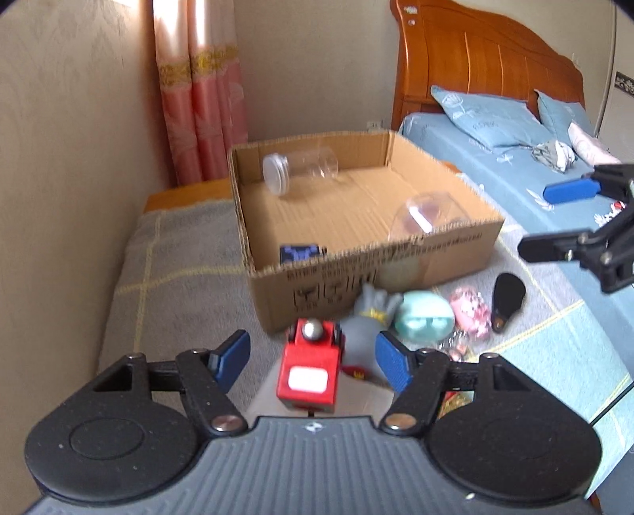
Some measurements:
measured depth of the grey checked blanket seen at (178, 285) (centimeters): 28
dist the spot at (530, 72) to the open brown cardboard box seen at (444, 254) (centimeters): 182
the spot at (250, 167) z-depth (centimeters): 39
